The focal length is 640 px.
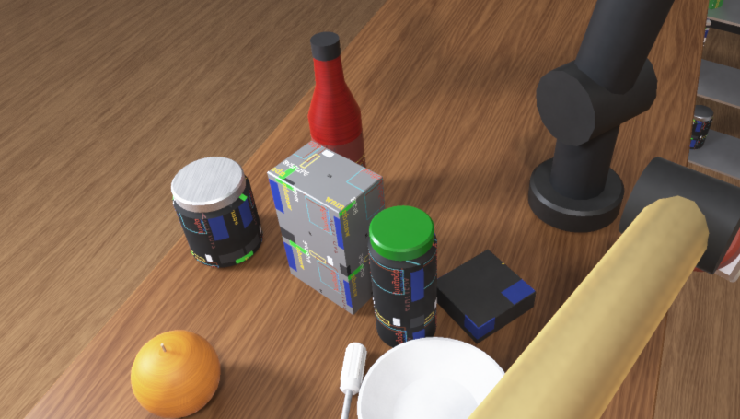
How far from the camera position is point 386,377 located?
61.4 cm

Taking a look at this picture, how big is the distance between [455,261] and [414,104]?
319 mm

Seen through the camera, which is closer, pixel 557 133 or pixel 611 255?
pixel 611 255

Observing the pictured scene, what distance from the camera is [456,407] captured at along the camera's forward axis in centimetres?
59.8

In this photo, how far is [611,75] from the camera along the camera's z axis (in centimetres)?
61.7

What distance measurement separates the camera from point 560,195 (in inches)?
29.48

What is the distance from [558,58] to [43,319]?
1.52m

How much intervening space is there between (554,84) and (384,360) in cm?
33.0

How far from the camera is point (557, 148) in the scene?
28.57 inches

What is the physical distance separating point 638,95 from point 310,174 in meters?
0.34

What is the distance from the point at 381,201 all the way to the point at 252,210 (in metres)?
0.17

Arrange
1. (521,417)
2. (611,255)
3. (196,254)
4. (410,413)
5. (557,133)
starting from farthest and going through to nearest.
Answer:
(196,254)
(557,133)
(410,413)
(611,255)
(521,417)

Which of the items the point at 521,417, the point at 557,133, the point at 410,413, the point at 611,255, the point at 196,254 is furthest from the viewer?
the point at 196,254

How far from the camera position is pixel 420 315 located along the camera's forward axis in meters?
0.61

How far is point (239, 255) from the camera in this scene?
738 millimetres

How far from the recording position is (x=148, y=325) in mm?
697

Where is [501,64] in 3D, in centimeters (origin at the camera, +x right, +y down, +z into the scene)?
(21.1, -23.4, 102.8)

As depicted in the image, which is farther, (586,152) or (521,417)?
(586,152)

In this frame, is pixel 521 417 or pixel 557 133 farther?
pixel 557 133

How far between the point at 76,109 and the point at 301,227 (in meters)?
2.20

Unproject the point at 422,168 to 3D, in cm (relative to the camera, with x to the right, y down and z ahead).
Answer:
(7.0, -5.4, 85.4)

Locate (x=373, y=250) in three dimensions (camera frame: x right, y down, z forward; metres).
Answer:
(0.003, 0.036, 0.572)

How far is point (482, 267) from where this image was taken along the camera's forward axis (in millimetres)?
687
